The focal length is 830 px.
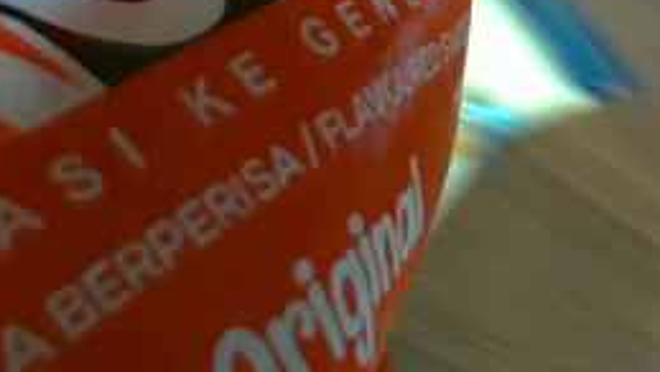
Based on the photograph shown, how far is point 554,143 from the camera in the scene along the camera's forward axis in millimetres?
237

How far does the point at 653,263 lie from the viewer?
0.280m

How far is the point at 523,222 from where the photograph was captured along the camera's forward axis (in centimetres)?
24.6

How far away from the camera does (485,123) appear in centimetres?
22.2

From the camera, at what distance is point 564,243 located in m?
0.257

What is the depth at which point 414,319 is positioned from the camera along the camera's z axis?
0.245m

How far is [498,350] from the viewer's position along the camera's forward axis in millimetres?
268

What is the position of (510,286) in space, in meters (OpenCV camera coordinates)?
(0.053, 0.029, 0.256)

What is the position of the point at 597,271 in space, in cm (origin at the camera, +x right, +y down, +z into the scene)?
(8.1, 2.6, 27.0)

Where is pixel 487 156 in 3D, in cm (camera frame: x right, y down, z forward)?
(4.1, -0.8, 22.8)

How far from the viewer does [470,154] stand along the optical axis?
0.226 metres

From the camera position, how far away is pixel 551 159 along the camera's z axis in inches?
9.40
